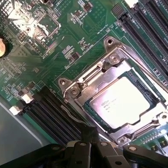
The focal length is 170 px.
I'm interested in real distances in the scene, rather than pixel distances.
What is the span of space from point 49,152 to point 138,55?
0.100 meters

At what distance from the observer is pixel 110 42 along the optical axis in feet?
0.460

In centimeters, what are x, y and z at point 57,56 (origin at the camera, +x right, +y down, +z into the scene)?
(-2.4, -2.5, 14.9)

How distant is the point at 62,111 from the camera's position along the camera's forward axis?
167 mm

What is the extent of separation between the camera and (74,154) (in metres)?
0.092

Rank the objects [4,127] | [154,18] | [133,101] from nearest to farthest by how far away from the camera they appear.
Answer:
[154,18], [133,101], [4,127]

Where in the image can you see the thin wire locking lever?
(69,115)

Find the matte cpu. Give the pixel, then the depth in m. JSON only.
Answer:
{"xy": [120, 104], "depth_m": 0.151}

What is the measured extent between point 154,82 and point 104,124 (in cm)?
6.1

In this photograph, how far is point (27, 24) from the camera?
14.2 centimetres

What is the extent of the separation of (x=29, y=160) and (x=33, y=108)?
85 millimetres

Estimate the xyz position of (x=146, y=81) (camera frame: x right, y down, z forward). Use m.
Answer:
(0.053, -0.002, 0.145)

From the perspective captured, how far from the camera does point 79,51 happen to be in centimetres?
14.6

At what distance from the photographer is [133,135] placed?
0.165 metres

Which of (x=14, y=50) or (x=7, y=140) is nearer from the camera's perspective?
(x=14, y=50)

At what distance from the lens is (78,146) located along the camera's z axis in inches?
4.06

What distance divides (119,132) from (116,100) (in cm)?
3.5

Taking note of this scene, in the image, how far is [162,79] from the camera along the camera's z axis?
143 millimetres

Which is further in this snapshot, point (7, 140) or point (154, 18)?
point (7, 140)

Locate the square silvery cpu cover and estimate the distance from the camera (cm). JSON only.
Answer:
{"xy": [107, 75], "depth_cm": 14.2}
